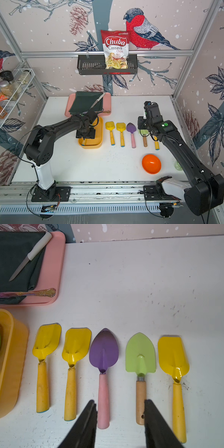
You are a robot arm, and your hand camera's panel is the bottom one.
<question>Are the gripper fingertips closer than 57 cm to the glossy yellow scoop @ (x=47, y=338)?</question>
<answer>yes</answer>
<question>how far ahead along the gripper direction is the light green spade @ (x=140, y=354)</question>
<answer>19.4 cm</answer>
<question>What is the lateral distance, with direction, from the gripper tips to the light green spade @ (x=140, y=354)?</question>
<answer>right by 5.0 cm</answer>
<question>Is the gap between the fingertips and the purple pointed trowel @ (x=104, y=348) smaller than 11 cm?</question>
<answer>no</answer>
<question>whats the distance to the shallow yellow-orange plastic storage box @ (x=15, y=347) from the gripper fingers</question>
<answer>31.5 cm</answer>
